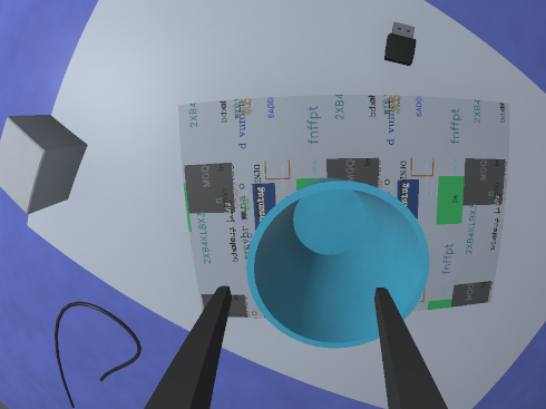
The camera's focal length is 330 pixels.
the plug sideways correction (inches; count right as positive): 2.2
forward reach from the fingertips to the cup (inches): 3.4
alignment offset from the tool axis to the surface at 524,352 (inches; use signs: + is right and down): (8.0, 7.5)
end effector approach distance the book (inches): 4.7
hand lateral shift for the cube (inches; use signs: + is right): -7.0
